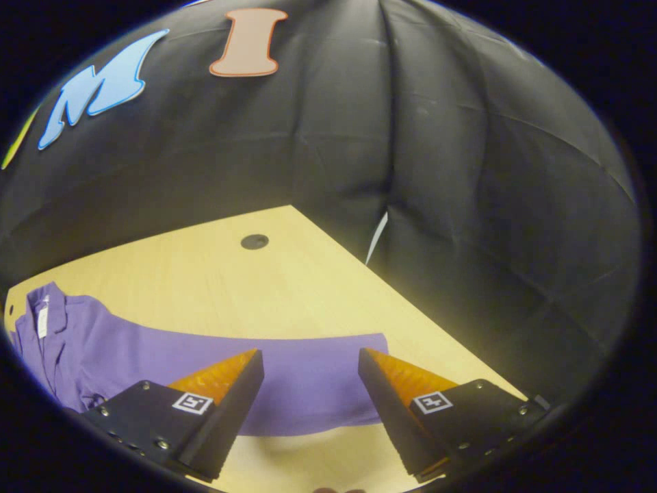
camera to pixel (471,270) distance pls
Measure in inches. Roughly is fine. Tell me briefly. Answer: Somewhere near 16 inches.
I'm wondering how far pixel (471,270) is from pixel (211,317). Measure in inches. Roughly is fine. Tell me briefly. Answer: Estimated: 19 inches.
The table at (232,281) or pixel (217,140), which one's closer? Answer in a sentence. Answer: The closer one is the table at (232,281).
